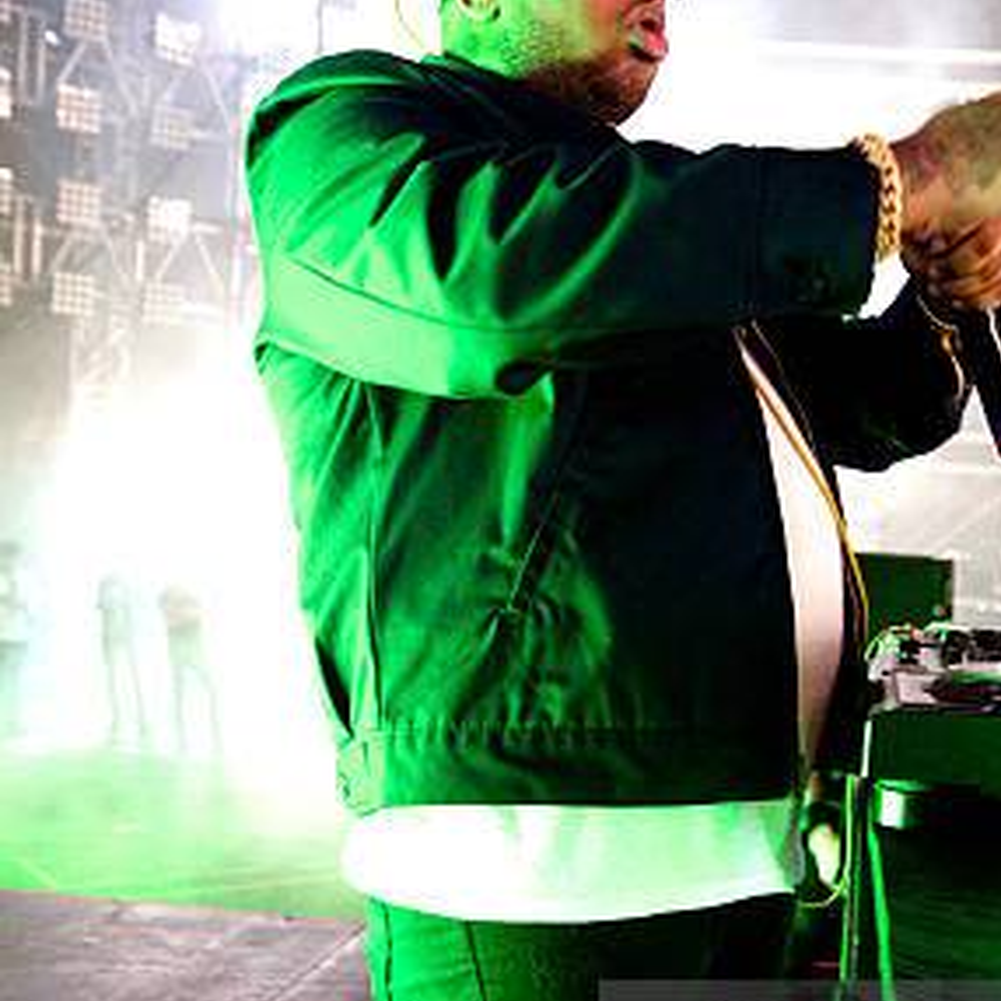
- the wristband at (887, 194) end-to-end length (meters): 0.08
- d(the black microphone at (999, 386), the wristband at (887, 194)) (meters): 0.41
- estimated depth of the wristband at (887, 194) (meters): 1.19
